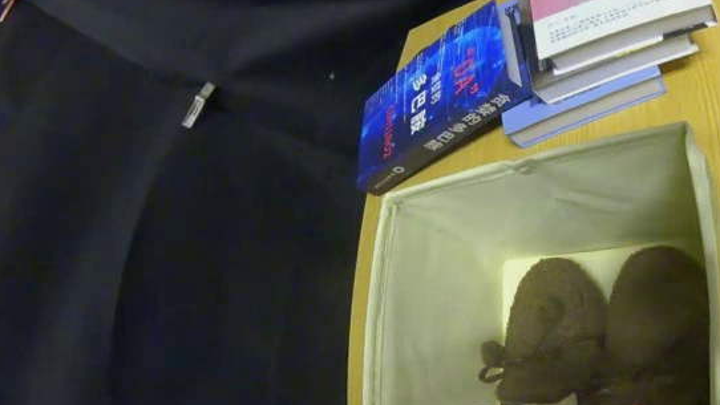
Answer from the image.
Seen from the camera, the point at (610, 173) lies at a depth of 8.0 inches.
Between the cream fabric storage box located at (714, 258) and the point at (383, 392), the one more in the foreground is the cream fabric storage box located at (714, 258).
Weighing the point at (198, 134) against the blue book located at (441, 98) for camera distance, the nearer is the blue book located at (441, 98).
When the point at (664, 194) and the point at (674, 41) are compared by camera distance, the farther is the point at (674, 41).
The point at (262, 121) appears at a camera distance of 40.8 inches.
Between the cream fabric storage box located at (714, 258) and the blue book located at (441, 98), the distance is 15.1 inches.
